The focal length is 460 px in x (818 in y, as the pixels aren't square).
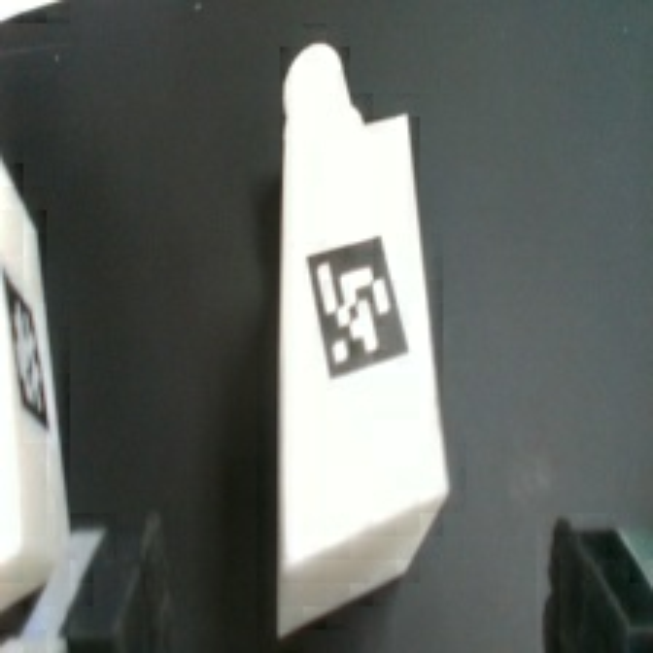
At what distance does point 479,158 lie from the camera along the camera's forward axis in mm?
175

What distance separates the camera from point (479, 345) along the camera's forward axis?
0.491 ft

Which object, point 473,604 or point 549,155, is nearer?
point 473,604

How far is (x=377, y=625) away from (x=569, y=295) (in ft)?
0.31

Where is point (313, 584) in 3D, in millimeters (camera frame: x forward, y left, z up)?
(99, 4, -32)

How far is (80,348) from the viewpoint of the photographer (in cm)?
13.2

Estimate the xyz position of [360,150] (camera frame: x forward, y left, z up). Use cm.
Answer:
(12.1, -0.8, 2.5)

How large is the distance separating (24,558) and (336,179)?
0.269 feet

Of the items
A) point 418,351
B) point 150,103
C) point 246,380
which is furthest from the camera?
point 150,103

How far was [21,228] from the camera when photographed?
126 mm

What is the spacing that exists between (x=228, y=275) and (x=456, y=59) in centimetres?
10.9

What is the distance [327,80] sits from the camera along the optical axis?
13.7cm

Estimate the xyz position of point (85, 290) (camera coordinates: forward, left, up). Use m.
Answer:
(0.137, 0.073, 0.005)

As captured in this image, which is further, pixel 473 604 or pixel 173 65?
pixel 173 65

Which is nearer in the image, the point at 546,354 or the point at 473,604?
the point at 473,604

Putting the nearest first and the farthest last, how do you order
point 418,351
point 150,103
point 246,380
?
point 418,351 → point 246,380 → point 150,103

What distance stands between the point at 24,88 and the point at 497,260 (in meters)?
0.17

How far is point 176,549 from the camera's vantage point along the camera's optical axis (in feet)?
0.39

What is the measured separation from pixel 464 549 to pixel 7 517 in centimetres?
10.8

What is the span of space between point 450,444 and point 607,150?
107 millimetres

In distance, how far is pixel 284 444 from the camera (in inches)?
3.75

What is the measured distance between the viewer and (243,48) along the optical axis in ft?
0.58

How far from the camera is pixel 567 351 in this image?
0.502 feet
